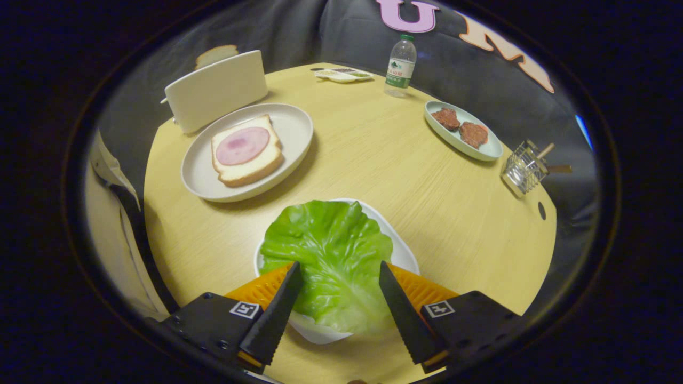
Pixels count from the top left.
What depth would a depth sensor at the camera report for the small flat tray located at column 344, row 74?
Looks like 16.3in.
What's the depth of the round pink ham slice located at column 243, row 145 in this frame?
About 8.0in.
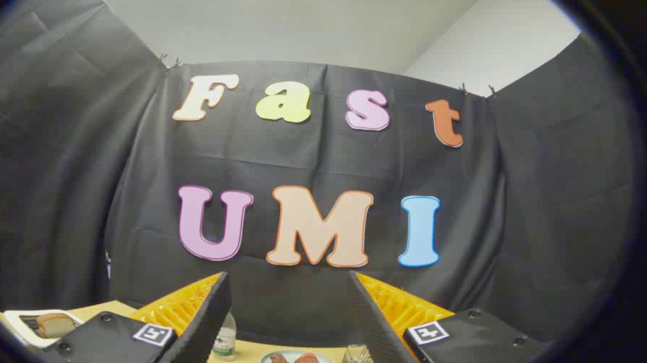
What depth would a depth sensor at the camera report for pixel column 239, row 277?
Looks like 28.3in.
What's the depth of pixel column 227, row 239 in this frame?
About 29.8in.
